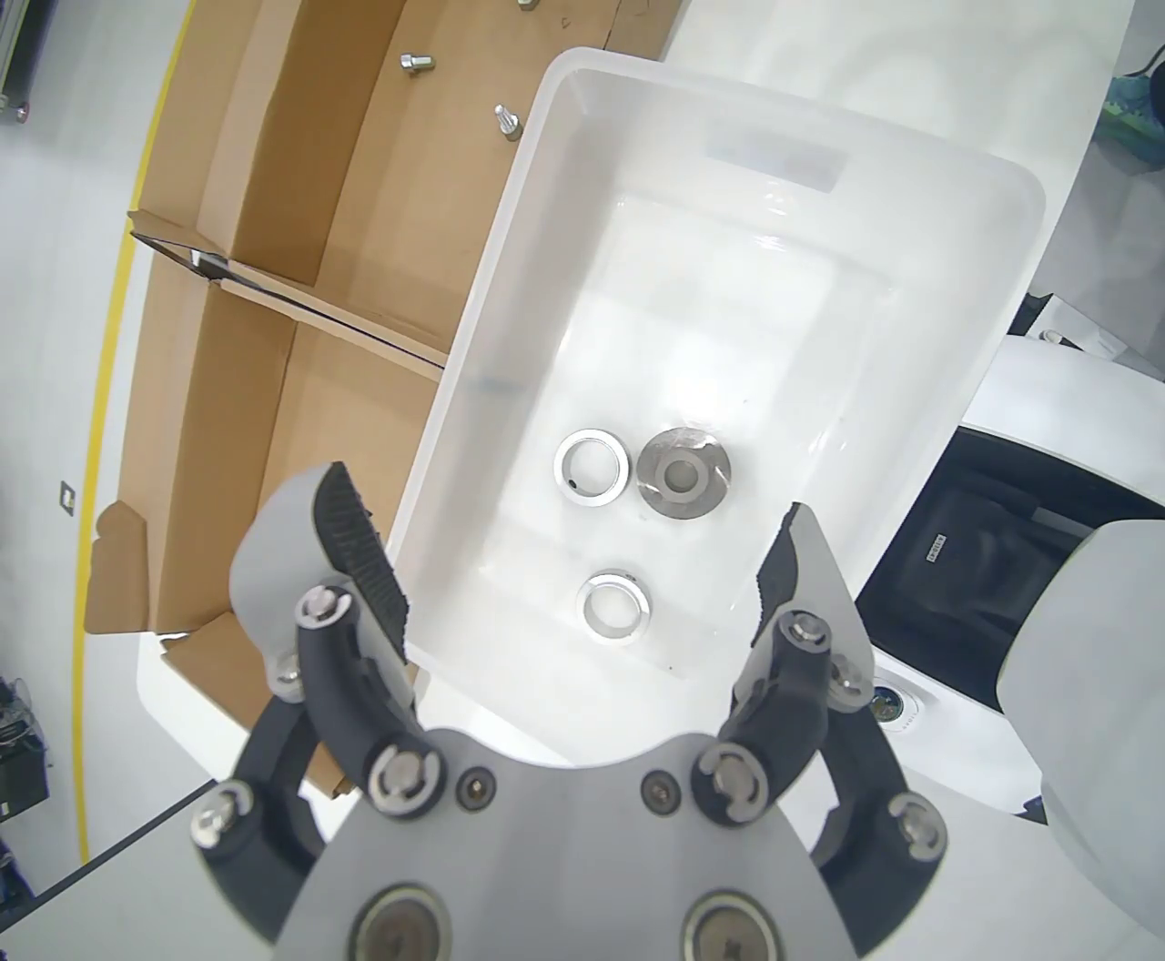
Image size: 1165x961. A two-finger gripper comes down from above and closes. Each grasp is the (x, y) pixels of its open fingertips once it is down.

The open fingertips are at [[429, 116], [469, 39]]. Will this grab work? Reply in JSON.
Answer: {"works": false, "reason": "misses"}

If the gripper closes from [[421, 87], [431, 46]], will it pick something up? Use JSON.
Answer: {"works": true}

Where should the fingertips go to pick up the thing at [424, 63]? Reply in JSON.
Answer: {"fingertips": [[421, 45], [422, 86]]}

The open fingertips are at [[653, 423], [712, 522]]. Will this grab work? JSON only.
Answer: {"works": true}

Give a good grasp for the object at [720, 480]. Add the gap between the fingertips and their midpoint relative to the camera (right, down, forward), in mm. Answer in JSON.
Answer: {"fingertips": [[628, 441], [741, 502]], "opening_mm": 77, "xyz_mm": [71, -9, 265]}

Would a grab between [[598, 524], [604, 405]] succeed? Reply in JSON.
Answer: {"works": true}

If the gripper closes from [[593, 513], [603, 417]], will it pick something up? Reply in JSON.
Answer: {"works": true}

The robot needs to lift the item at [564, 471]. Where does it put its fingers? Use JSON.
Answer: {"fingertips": [[595, 411], [597, 518]]}

